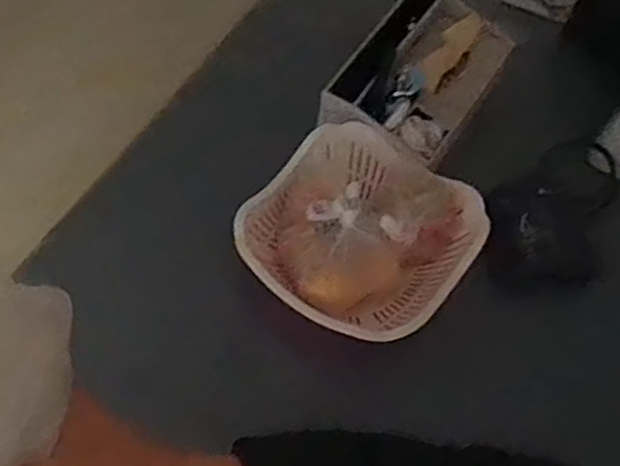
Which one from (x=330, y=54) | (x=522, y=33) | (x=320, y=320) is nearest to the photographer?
(x=320, y=320)

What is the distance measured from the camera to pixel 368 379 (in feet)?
3.03

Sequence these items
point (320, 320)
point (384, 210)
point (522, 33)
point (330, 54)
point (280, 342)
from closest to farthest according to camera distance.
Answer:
point (320, 320) → point (384, 210) → point (280, 342) → point (522, 33) → point (330, 54)

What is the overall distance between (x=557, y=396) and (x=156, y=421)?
0.56 metres

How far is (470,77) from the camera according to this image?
0.95m

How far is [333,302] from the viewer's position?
30.28 inches

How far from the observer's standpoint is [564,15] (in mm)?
1082

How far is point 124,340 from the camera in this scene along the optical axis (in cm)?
92.3

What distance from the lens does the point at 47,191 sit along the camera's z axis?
6.588 feet

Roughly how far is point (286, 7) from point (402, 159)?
2.149 ft

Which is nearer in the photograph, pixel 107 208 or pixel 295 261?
pixel 295 261

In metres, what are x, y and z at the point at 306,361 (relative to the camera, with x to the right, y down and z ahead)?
(-0.008, 0.193, 0.942)

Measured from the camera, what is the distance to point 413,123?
868mm

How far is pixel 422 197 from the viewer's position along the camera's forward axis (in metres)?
0.82

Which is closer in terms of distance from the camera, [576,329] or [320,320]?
[320,320]

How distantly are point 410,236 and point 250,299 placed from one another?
0.912ft

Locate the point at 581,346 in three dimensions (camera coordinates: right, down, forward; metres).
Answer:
(0.346, 0.151, 0.859)

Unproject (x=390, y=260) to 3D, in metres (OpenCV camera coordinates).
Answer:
(0.095, 0.037, 0.802)

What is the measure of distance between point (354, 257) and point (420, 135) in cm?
19.2

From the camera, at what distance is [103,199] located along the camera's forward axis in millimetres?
908

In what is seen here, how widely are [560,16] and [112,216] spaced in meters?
0.76

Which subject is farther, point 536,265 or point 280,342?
point 280,342

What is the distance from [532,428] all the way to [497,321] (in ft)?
0.52
